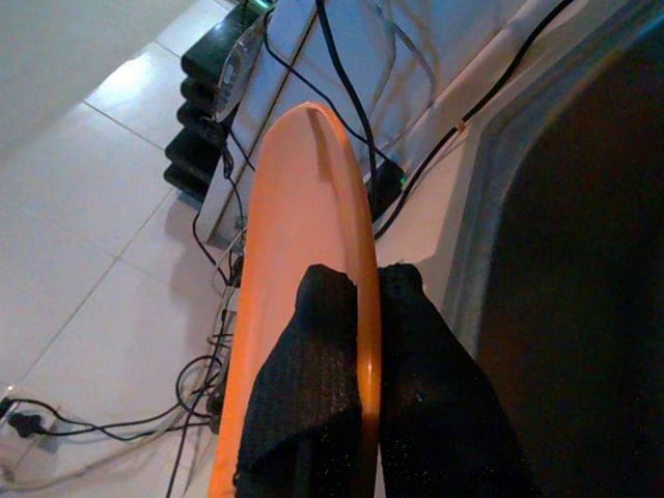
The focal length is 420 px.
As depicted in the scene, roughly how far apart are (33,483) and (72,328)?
25.2cm

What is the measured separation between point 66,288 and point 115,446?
307 mm

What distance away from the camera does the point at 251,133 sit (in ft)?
1.97

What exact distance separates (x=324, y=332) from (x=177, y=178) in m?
0.85

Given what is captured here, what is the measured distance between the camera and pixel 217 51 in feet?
2.05

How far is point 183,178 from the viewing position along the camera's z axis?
0.84 metres

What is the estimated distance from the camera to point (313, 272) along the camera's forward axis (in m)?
0.09

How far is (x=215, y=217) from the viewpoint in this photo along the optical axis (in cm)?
83.7

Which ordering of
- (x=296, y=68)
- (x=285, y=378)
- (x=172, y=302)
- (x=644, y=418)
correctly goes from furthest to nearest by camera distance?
(x=172, y=302), (x=296, y=68), (x=644, y=418), (x=285, y=378)

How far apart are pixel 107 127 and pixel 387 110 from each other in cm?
73.4

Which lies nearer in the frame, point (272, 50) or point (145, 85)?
point (272, 50)

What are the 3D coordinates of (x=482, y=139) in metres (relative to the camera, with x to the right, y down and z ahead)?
(0.142, -0.100, 0.390)

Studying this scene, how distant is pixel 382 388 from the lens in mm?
67

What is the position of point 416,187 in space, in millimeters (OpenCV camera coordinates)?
(101, -70, 495)

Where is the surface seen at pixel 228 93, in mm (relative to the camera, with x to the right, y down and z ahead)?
(-124, -182, 496)

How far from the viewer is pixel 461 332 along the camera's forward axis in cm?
27.1

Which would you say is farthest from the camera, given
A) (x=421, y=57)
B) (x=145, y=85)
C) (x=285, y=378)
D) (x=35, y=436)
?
(x=145, y=85)

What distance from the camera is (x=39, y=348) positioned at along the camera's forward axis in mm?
741

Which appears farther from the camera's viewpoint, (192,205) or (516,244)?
(192,205)

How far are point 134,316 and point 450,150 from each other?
26.76 inches

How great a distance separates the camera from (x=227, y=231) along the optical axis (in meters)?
0.91

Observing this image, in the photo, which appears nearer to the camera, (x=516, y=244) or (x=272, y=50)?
(x=516, y=244)

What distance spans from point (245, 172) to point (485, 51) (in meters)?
0.42
